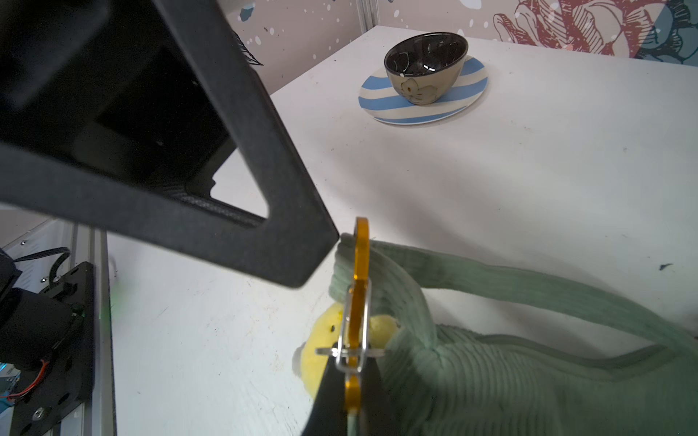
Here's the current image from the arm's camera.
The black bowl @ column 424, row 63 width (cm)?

The width of the black bowl @ column 424, row 63 is 10.7cm.

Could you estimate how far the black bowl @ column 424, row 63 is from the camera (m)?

The black bowl @ column 424, row 63 lies at roughly 0.377m from the camera.

